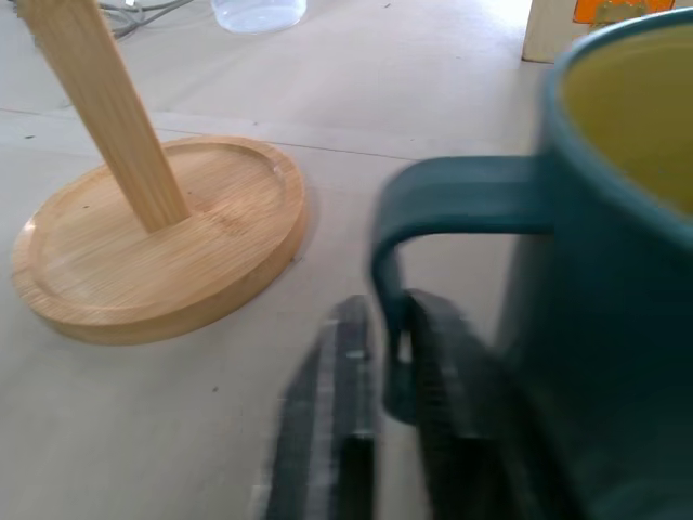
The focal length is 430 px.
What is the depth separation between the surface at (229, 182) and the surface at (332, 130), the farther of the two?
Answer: ~4.4 centimeters
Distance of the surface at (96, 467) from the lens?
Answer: ~12.2 centimeters
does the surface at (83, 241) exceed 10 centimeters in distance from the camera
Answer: yes
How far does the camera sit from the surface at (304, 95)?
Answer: ~29.3 centimeters
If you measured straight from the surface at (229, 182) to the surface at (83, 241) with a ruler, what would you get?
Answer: ~6.9 centimeters
